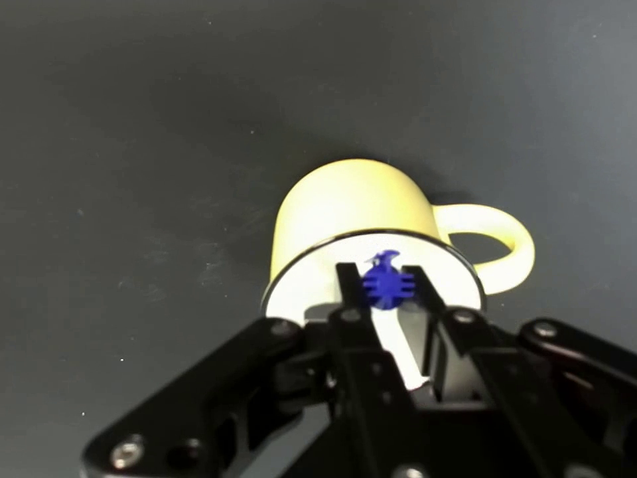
<question>how far away is pixel (387, 455) from the camera in this shot
A: 0.036 m
B: 0.073 m
C: 0.149 m
D: 0.303 m</question>
<answer>B</answer>
<question>How far apart are pixel (409, 230) and pixel (387, 455) in real space, point to point?
A: 0.193 m
B: 0.124 m</question>
<answer>B</answer>
<question>Length of the straight line joining pixel (499, 368) and pixel (56, 228)?
A: 0.048 m
B: 0.260 m
C: 0.085 m
D: 0.148 m</question>
<answer>B</answer>
<question>How far into the scene is pixel (499, 368), counting from the camera?
A: 0.100 m
B: 0.195 m
C: 0.051 m</question>
<answer>A</answer>
<question>Estimate depth: pixel (356, 227).
A: 0.196 m
B: 0.716 m
C: 0.374 m</question>
<answer>A</answer>
<question>is pixel (409, 230) behind pixel (56, 228) depth-wise
A: Yes
B: No</question>
<answer>B</answer>
<question>Can you tell how far pixel (216, 459) is from the camera?
A: 0.085 m
B: 0.136 m
C: 0.218 m
D: 0.053 m</question>
<answer>A</answer>
